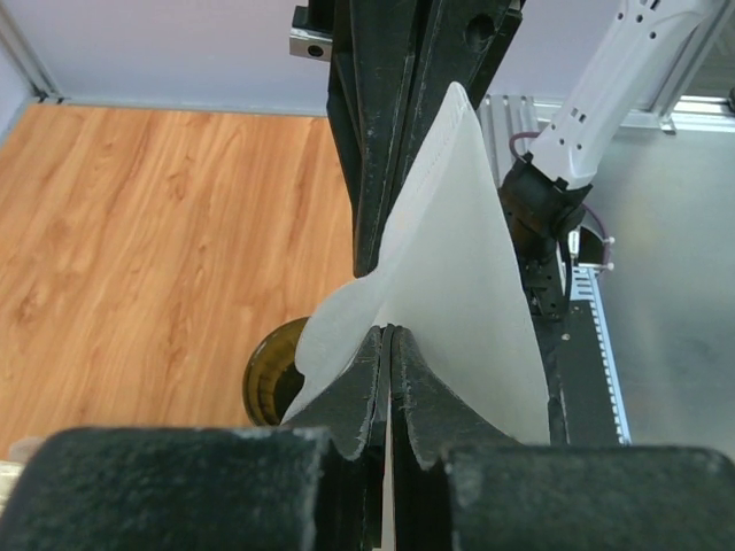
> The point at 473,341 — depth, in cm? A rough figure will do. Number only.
11
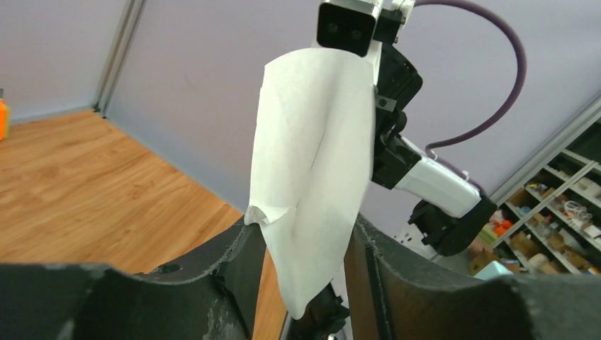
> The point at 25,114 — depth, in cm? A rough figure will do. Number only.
67
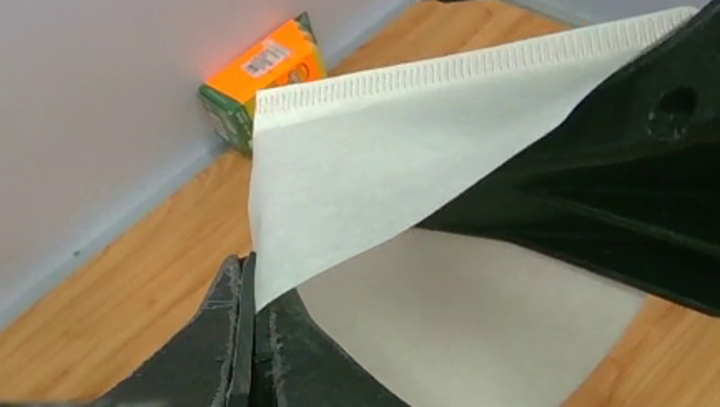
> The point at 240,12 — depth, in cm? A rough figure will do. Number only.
76
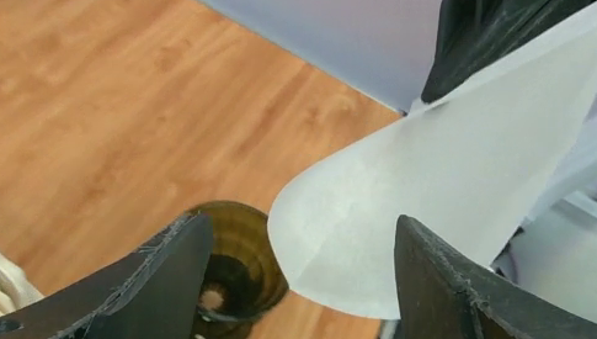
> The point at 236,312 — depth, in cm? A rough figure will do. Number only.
47
